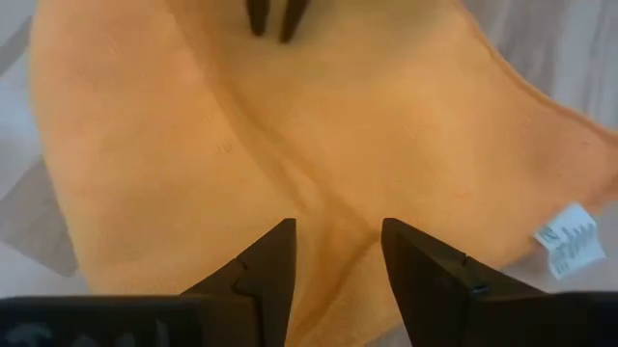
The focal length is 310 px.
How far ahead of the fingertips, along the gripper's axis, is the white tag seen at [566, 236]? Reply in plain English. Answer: Moving straight along its axis, the tool tip reaches the level of the white tag seen at [566, 236] after 22 mm.
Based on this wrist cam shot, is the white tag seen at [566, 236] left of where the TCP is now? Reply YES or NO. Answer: NO.
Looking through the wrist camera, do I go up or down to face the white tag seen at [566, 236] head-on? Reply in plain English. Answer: Judging by the wrist camera, the tool tip reaches alignment with the white tag seen at [566, 236] by moving down.
